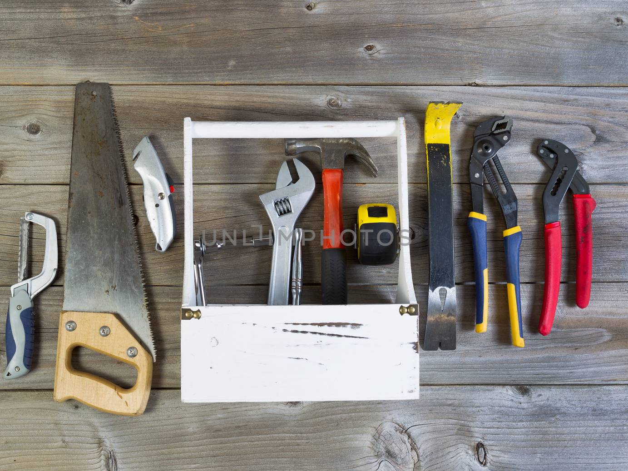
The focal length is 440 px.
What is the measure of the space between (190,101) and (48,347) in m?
0.56

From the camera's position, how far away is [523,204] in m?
0.90

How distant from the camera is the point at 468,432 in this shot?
2.90 ft

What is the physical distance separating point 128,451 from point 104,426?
0.07 m

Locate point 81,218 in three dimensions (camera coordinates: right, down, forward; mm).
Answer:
(-450, -32, 841)

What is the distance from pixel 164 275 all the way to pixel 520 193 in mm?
732

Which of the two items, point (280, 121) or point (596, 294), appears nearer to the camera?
point (280, 121)

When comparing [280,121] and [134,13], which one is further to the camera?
[134,13]

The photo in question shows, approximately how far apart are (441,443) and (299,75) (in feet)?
2.60

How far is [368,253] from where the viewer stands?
0.78 metres

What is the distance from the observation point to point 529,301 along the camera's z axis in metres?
0.89

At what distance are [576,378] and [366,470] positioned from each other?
46 centimetres

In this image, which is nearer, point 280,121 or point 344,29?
point 280,121

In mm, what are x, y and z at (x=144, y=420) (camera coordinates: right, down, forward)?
(-333, 364, 858)

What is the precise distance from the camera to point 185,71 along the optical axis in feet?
2.92

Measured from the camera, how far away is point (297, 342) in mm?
711

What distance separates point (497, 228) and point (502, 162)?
136mm

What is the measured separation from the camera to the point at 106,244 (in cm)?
84

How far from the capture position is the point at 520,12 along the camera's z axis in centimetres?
92

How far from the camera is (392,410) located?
88cm

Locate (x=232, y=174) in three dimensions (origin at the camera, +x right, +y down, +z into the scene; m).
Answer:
(-0.16, -0.12, 0.88)
